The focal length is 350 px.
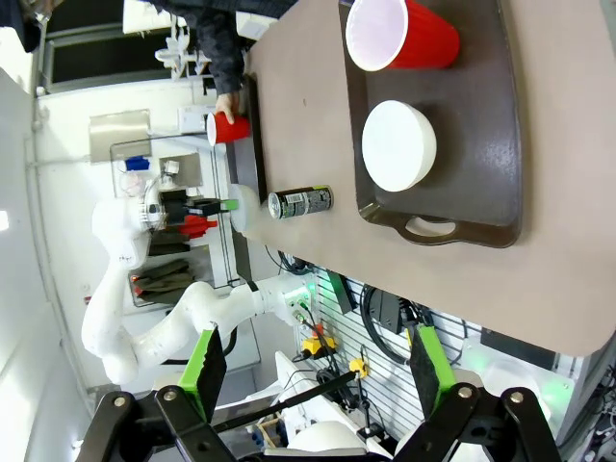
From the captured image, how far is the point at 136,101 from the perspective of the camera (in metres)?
3.678

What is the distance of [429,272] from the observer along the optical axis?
478mm

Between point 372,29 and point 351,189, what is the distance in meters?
0.306

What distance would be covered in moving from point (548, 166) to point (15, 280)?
4181mm

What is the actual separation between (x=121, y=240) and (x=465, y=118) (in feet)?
2.392

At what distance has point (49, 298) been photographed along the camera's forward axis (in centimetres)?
351.1

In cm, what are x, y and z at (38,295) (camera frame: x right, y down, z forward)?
(-328.4, 68.6, 324.3)

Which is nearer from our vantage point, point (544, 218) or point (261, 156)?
point (544, 218)

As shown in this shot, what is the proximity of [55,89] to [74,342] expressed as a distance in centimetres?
339.5

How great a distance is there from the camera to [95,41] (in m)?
3.166

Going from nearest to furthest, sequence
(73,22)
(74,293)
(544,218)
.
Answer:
(544,218) → (73,22) → (74,293)

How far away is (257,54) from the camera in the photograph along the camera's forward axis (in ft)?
2.828

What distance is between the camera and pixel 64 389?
11.143 feet

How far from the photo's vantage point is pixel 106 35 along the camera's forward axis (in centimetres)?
316.8

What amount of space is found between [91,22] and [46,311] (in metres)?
3.559

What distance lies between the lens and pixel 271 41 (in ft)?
2.517

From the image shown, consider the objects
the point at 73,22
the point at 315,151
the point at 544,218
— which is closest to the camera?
the point at 544,218

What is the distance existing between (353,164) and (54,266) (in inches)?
184.09

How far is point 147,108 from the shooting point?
376.1 cm

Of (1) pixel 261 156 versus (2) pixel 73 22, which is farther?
(2) pixel 73 22

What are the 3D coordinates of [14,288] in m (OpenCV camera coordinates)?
(-3.116, 0.518, 2.676)

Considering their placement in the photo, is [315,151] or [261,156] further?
[261,156]

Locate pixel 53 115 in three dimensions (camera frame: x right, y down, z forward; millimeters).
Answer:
(-3183, -1518, 3260)
